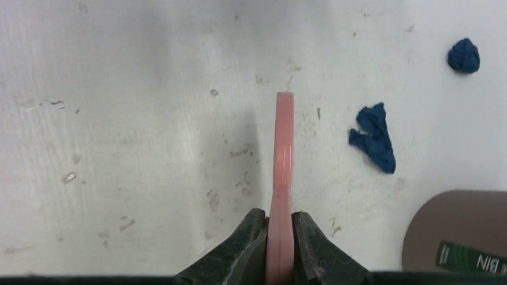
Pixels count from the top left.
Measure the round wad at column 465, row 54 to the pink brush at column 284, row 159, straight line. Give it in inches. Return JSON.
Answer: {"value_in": 13.9}
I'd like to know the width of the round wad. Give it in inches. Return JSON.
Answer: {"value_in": 1.6}
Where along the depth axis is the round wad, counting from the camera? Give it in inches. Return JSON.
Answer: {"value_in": 16.3}
